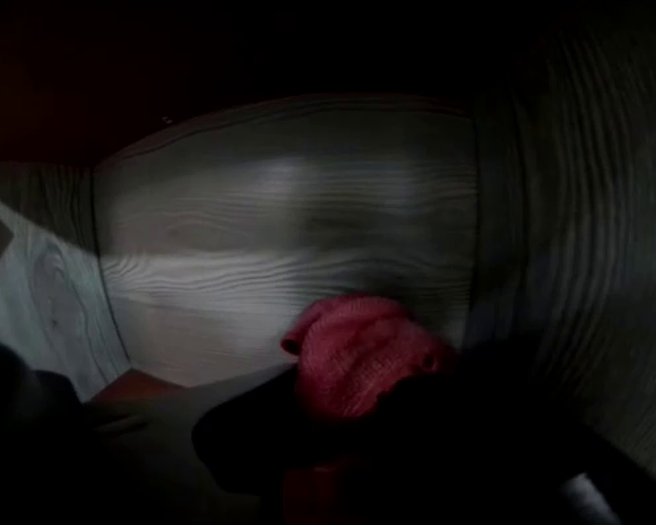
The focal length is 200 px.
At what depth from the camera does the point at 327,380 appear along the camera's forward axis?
0.084m

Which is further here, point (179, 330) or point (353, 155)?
point (179, 330)

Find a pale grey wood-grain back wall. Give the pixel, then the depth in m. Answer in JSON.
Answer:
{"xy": [286, 244], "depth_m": 0.104}

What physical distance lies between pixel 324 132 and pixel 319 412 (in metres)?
0.135

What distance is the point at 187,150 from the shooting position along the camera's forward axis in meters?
0.097

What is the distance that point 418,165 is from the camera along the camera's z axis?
8.8 centimetres

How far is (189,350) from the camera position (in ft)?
0.422

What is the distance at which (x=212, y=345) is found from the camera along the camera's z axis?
0.124 meters

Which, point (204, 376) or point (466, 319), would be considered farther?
point (204, 376)

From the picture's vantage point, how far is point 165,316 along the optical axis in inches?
4.92

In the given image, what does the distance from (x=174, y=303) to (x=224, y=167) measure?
0.323 ft

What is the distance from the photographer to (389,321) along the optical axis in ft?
0.315

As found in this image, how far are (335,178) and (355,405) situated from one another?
0.347 ft

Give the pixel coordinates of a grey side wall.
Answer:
(601, 271)

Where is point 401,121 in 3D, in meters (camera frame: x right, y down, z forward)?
(0.036, -0.072, 0.085)

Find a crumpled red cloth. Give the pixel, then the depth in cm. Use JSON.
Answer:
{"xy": [362, 353], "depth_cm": 8.6}

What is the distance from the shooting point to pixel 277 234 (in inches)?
4.08

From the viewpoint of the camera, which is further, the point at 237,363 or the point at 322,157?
the point at 237,363

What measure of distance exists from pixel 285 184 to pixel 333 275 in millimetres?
54

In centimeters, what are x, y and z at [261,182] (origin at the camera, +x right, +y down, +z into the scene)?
(-3.5, -4.2, 9.8)
